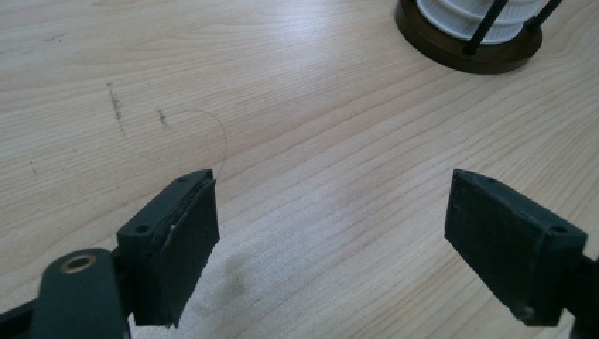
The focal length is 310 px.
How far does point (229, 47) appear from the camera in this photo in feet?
0.667

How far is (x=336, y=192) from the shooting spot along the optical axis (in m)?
0.156

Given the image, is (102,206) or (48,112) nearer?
(102,206)

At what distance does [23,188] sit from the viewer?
0.143 meters

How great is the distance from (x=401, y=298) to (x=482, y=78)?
6.44 inches

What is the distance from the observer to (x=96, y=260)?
6.0 centimetres

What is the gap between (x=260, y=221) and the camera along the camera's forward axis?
0.145 meters

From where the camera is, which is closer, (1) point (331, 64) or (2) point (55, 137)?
(2) point (55, 137)

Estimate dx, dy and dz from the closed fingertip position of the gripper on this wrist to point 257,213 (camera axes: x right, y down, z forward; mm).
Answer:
(-30, 14, 33)

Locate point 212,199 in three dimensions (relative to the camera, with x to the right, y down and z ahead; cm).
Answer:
(-2.6, 0.9, 9.3)

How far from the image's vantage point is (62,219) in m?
0.137

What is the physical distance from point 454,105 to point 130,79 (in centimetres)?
20.0

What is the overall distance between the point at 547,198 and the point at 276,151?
150 mm

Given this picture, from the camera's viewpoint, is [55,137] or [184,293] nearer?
[184,293]

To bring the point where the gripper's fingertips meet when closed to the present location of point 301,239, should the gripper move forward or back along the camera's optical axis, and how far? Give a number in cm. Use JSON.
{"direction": "forward", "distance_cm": 2.9}

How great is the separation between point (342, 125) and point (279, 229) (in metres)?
0.073

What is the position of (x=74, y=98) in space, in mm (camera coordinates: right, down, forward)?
(-128, -40, 172)

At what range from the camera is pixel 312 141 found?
17.1 cm

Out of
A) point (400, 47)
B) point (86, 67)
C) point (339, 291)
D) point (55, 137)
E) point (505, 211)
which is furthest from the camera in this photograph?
point (400, 47)

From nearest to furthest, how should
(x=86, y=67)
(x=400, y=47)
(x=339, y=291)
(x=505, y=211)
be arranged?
(x=505, y=211)
(x=339, y=291)
(x=86, y=67)
(x=400, y=47)

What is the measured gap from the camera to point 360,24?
8.97 inches

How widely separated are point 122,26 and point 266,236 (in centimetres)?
17.6

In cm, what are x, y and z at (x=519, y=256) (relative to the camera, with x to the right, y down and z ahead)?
(5.0, 2.0, 7.0)

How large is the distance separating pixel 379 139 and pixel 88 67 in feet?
0.589

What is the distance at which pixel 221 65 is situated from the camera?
0.194 metres

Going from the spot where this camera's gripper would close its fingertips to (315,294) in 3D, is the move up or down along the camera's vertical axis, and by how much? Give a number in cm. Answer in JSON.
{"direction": "down", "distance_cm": 4.6}

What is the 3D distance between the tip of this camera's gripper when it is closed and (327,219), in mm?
39
